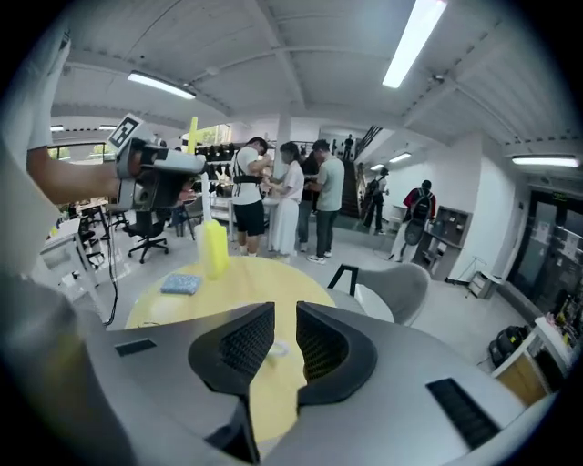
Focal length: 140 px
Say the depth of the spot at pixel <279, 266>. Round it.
Approx. 0.6 m.
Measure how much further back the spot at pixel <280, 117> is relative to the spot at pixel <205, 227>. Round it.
Approx. 2.3 m.
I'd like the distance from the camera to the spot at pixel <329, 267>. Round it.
Approx. 2.0 m.
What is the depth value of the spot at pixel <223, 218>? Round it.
Approx. 3.1 m.
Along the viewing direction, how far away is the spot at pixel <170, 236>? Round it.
Approx. 2.2 m.
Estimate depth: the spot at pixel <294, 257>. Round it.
Approx. 2.1 m.
